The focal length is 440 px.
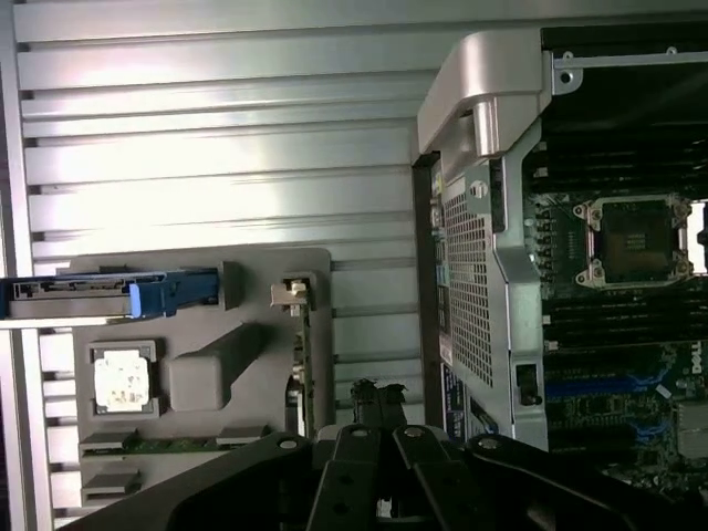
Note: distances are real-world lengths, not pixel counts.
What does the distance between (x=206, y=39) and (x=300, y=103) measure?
0.096 m

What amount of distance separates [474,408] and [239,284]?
0.698 ft

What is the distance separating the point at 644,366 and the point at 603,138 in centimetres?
19.1

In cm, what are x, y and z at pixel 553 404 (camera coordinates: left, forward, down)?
(-16.6, 35.8, 11.0)

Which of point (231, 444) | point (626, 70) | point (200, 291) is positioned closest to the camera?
point (626, 70)

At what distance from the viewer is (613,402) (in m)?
0.359

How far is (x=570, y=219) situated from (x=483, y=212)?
0.174 meters

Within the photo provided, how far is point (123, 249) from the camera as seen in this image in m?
0.367

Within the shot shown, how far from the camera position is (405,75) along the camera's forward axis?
1.187ft

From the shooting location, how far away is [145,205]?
36.6 cm

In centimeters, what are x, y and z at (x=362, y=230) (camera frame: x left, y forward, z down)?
(-0.8, 36.7, -3.4)

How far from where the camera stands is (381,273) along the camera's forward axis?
36.8 cm

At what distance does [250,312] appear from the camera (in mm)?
365

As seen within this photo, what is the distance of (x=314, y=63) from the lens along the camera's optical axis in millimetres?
362

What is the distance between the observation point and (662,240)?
353 mm

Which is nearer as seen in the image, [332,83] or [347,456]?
[347,456]

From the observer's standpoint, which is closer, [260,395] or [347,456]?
[347,456]

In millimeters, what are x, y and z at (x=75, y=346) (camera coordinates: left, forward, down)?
(232, 361, 64)

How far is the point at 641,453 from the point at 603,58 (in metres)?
0.321

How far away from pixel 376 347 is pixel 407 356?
0.027 meters

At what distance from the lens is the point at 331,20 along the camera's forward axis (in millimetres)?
360

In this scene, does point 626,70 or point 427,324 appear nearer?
point 626,70

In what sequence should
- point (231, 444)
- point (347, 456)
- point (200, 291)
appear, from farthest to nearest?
point (231, 444)
point (200, 291)
point (347, 456)
